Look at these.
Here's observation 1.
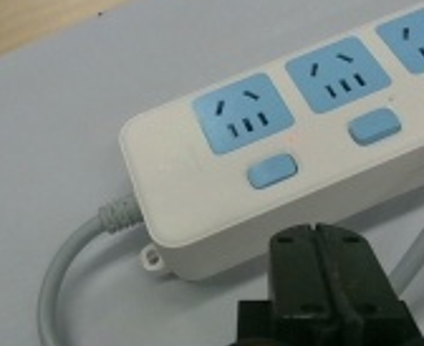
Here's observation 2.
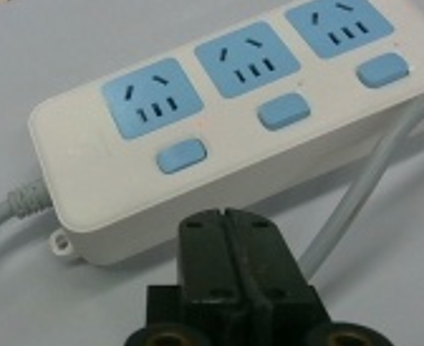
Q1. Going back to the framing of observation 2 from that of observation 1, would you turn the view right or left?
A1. Right.

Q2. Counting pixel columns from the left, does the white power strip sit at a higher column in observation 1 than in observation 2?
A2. Yes.

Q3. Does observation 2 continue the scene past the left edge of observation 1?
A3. No.

